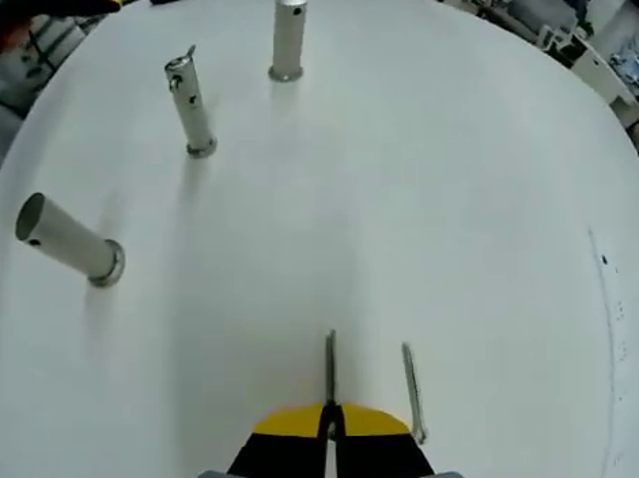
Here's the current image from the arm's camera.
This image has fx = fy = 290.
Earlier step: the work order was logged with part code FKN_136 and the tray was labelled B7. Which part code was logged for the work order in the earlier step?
The part code logged was FKN_136.

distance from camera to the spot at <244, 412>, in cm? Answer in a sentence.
The camera is separated from the spot at <244, 412> by 11 centimeters.

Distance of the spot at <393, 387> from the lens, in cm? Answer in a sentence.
The camera sees the spot at <393, 387> at a depth of 12 centimeters.

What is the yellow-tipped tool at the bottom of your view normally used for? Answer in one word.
Gripping

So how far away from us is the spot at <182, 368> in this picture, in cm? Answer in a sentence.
The z-distance from the camera to the spot at <182, 368> is 11 centimeters.

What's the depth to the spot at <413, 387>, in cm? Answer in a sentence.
The distance from the camera to the spot at <413, 387> is 12 centimeters.

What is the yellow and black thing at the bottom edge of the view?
Your gripper's fingers

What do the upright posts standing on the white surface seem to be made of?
They seem to be made of metal.

